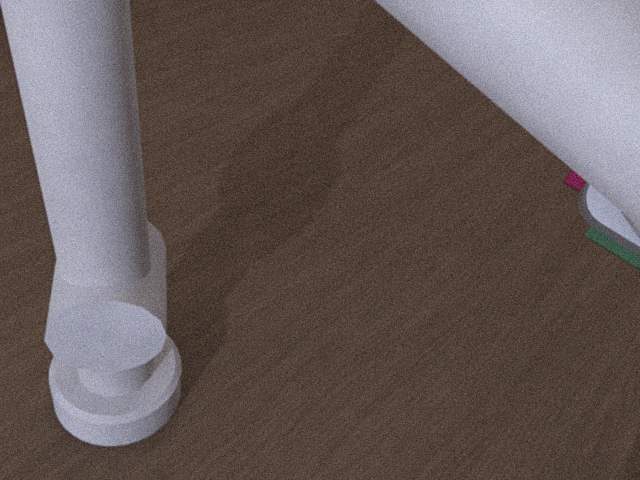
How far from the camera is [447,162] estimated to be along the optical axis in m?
0.755

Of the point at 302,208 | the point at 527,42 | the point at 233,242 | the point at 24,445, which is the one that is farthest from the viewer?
the point at 302,208

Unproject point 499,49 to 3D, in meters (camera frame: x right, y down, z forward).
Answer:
(0.049, -0.052, 0.188)

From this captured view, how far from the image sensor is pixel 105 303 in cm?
36.7

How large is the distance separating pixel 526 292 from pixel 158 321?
0.370m

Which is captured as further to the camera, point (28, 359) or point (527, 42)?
point (28, 359)

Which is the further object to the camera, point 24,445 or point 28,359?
point 28,359

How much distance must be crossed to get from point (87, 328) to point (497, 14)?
0.286 m

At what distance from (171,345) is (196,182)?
225 mm

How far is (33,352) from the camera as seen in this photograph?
0.502m

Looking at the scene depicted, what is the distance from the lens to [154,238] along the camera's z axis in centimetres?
42.3

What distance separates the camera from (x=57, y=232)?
352 mm

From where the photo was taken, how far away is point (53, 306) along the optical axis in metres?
0.376

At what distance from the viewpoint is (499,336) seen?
58.3cm

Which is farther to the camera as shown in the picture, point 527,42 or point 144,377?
point 144,377

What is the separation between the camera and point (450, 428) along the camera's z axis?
1.673 ft

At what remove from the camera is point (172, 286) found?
56.7cm

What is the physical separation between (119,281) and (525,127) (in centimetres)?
24.7

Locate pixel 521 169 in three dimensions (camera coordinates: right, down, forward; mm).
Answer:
(226, -79, 767)

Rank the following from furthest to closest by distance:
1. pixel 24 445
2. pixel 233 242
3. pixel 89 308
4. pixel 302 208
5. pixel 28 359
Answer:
pixel 302 208, pixel 233 242, pixel 28 359, pixel 24 445, pixel 89 308

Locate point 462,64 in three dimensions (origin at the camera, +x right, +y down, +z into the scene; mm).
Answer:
(42, -52, 201)

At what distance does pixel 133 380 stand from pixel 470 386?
260 mm

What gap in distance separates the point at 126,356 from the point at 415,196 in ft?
1.263
